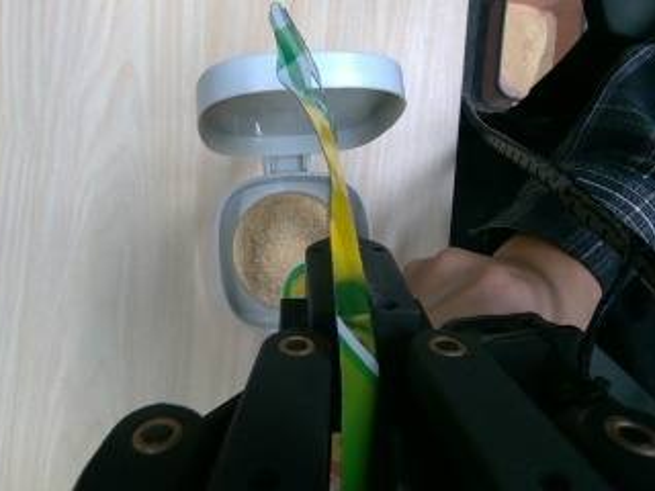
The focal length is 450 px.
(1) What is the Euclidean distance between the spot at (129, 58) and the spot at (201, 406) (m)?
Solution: 0.240 m
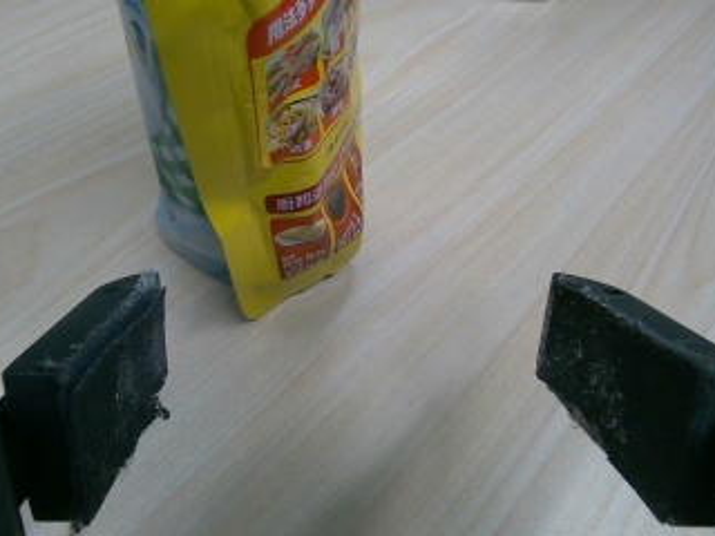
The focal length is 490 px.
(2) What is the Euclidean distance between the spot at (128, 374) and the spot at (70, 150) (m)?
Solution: 0.154 m
